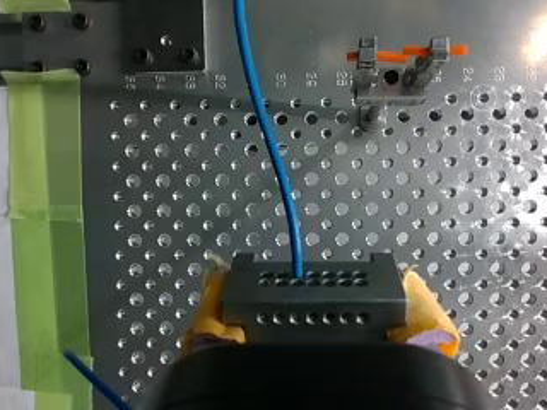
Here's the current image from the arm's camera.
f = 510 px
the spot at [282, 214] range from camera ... 0.34 m
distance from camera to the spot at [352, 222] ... 0.34 m
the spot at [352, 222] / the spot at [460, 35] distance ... 0.14 m
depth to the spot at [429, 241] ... 0.34 m
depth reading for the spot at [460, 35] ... 0.33 m
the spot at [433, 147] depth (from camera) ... 0.33 m
